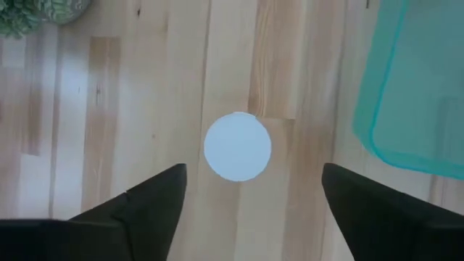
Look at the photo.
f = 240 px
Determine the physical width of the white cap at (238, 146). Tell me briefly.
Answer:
Around 46 millimeters across.
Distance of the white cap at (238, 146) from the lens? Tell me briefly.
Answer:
I'd say 159 millimeters.
